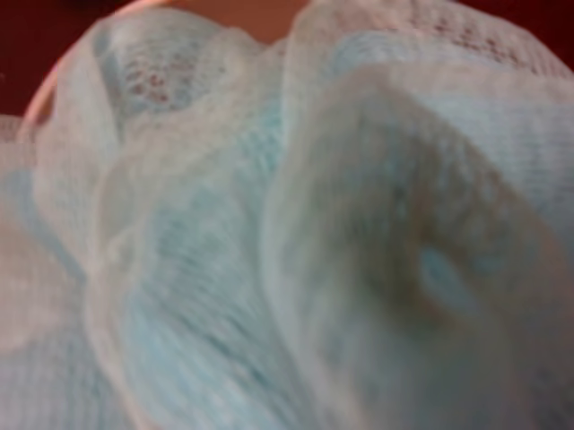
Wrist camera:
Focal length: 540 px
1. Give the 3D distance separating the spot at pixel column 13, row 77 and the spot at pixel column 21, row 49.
About 1.2 cm
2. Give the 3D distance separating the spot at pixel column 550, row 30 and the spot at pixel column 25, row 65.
About 20.1 cm
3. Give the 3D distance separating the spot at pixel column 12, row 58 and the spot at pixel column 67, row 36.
About 2.6 cm
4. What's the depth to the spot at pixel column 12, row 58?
About 21.9 cm
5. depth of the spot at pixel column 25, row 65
About 22.0 cm
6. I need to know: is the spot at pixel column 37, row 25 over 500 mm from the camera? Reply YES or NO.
NO
